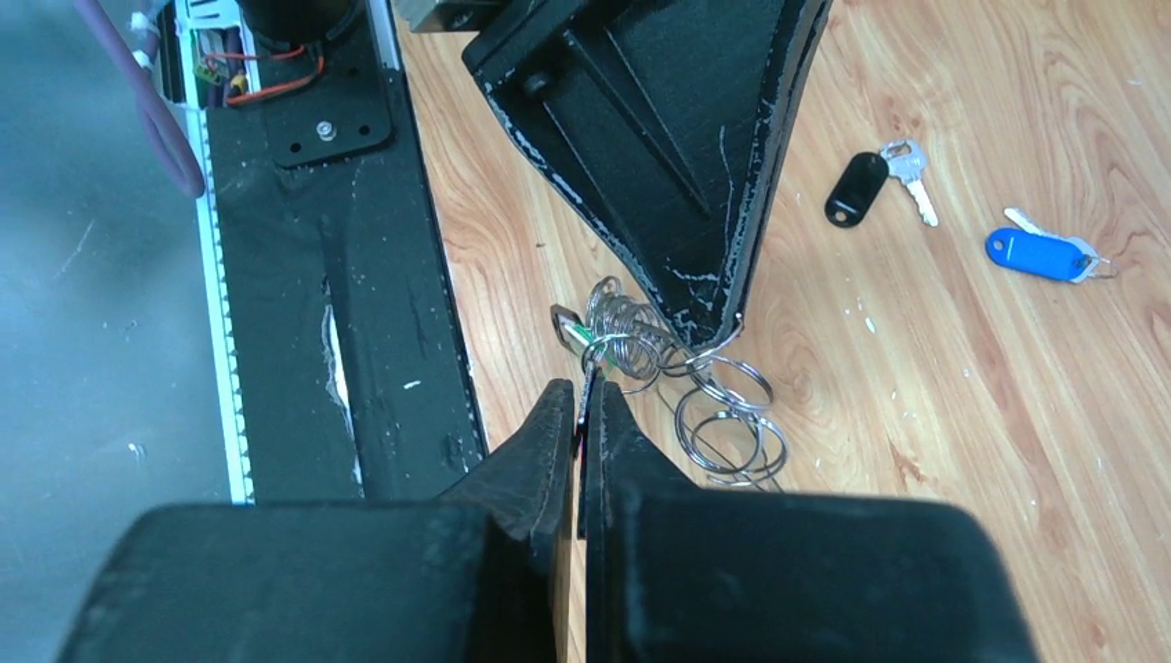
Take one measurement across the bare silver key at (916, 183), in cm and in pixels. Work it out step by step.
True span ≈ 5.3 cm
Opposite edges: (896, 141), (936, 226)
Span in the image = sqrt((936 - 896)^2 + (226 - 141)^2) = 94 px
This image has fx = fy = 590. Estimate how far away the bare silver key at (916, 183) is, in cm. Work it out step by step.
Depth = focal length * true span / span in the image = 590 * 5.3 / 94 = 33.3 cm
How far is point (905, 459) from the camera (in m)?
0.298
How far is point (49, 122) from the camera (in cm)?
35.0
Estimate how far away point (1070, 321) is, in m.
0.310
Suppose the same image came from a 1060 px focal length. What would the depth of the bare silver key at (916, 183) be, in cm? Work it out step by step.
Depth = focal length * true span / span in the image = 1060 * 5.3 / 94 = 59.8 cm
